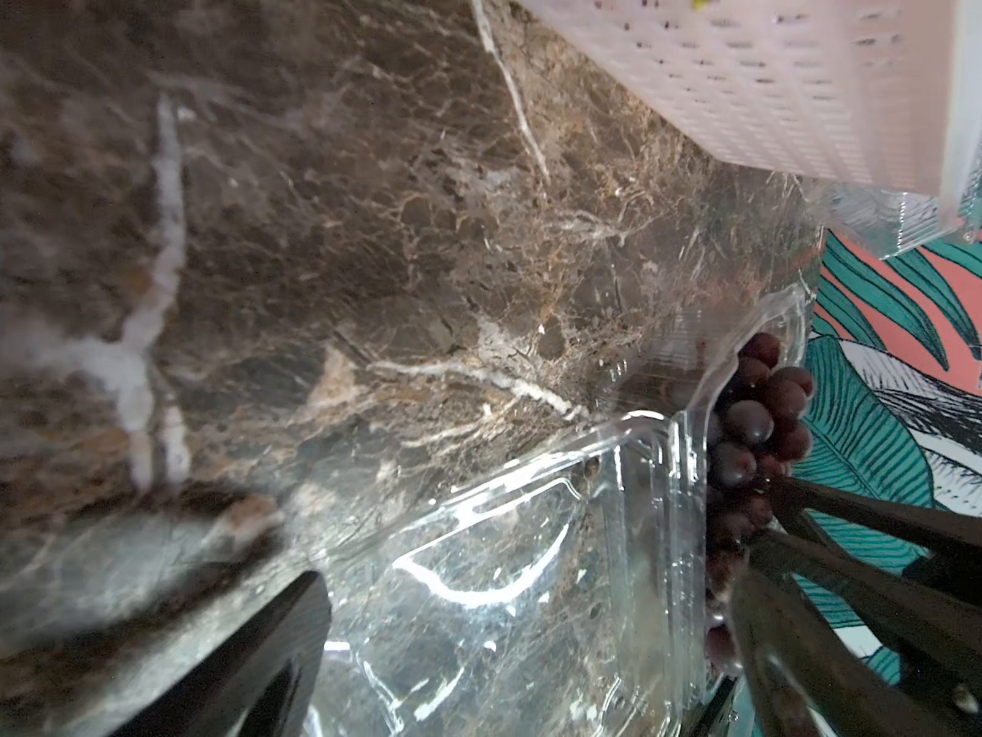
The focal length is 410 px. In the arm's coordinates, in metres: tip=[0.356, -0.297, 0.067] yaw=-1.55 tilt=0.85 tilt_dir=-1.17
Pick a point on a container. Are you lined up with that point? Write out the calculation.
Container: pixel (520, 620)
Where the gripper would land if lowered straight down: (410, 510)
Offset right in the image: about 0.051 m
Offset up in the image: about -0.070 m
Image right, in the arm's axes = (cos(yaw), sin(yaw)) = (cos(-1.55), sin(-1.55)) = (0.021, -1.000)
Image up, in the arm's axes = (-sin(yaw), cos(yaw)) = (1.000, 0.021)
Move = offset right * image right + offset up * image up = 0.051 * (0.021, -1.000) + (-0.070) * (1.000, 0.021) = (-0.069, -0.052) m
New position = tip + move = (0.356, -0.297) + (-0.069, -0.052) = (0.287, -0.349) m
Length of the move = sqrt((-0.069)^2 + (-0.052)^2) = 0.086 m
Lined up (within 0.02 m)? 0.086 >= 0.02, so no
